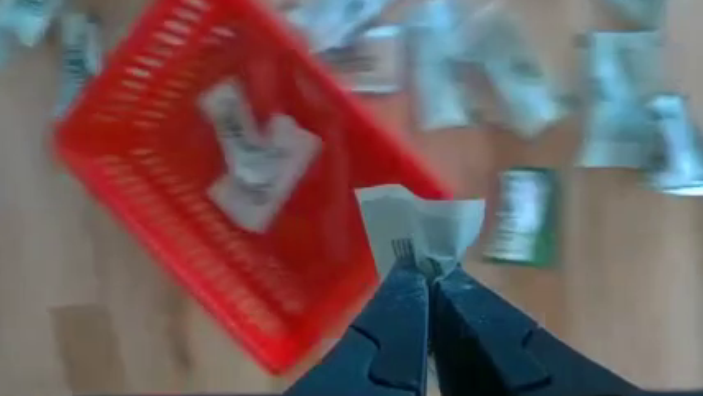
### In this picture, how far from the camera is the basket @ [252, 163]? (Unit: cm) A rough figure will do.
28 cm

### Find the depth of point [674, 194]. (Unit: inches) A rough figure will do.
9 in

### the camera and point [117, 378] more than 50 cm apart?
no

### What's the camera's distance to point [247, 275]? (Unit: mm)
269 mm

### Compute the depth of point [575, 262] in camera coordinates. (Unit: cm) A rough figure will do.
25 cm

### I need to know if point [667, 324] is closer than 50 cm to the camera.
yes

